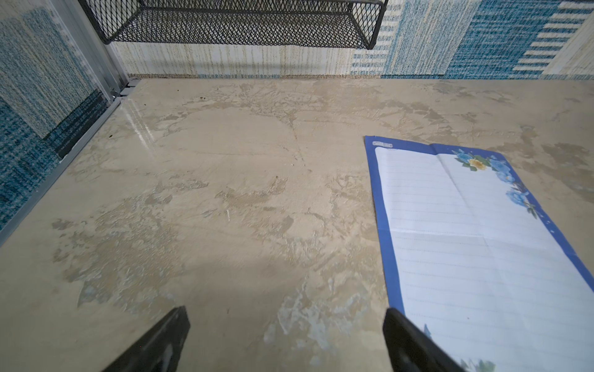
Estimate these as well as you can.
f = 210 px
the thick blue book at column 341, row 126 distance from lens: no thick blue book in this image
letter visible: yes
